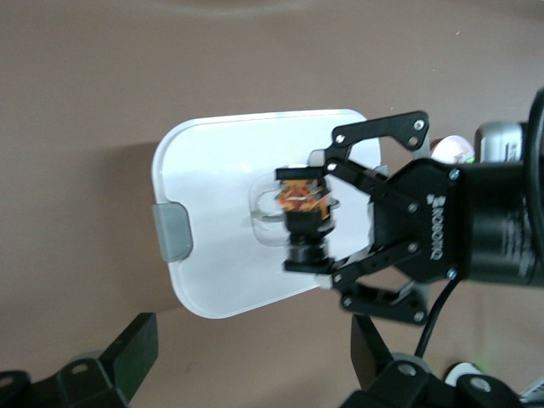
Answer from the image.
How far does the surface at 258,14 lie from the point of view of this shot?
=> Relative to the camera, the surface at 258,14 sits at a depth of 54.7 cm.
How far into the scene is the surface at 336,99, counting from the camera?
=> The surface at 336,99 appears at a camera distance of 63.1 cm.
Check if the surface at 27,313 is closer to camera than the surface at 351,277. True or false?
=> false
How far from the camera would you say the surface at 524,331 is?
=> The depth of the surface at 524,331 is 102.4 cm.
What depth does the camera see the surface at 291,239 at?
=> From the lens, the surface at 291,239 is about 25.7 cm away.
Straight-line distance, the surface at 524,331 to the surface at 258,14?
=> Going straight from the surface at 524,331 to the surface at 258,14 covers 117.9 cm.
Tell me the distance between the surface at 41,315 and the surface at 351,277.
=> The direct distance between the surface at 41,315 and the surface at 351,277 works out to 43.3 cm.
